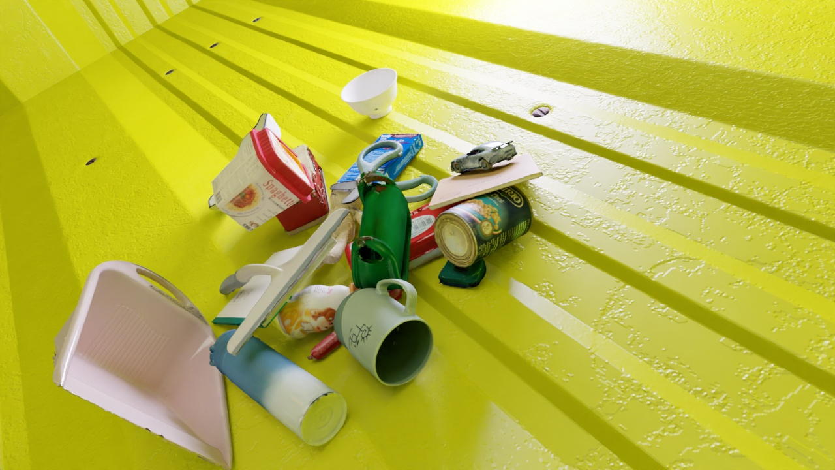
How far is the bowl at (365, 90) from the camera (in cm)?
118.3
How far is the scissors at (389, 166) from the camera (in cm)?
95.0
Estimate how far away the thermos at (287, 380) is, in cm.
72.8
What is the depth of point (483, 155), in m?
0.887
